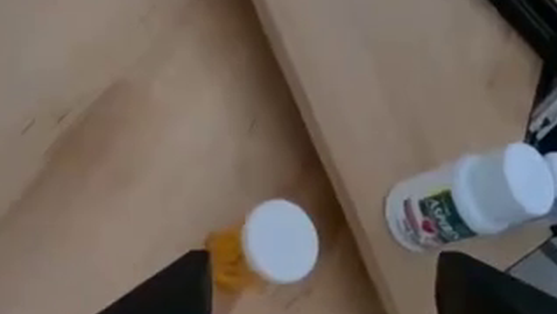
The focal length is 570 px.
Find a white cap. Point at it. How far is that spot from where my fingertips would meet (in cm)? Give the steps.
Where the fingertips would meet: pixel (329, 280), depth ≈ 11.0 cm
White cap: pixel (279, 230), depth ≈ 30.7 cm
Forward = object depth - fingertip depth = 30.7 - 11.0 = 19.7 cm
Right of the fingertips ≈ -0.9 cm
Down from the fingertips ≈ 0.8 cm
Straight-line distance = √(forward² + right² + down²) = √(19.7² + (-0.9)² + 0.8²) = 19.7 cm
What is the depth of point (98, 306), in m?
0.310
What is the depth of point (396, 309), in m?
0.365
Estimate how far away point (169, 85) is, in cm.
37.4
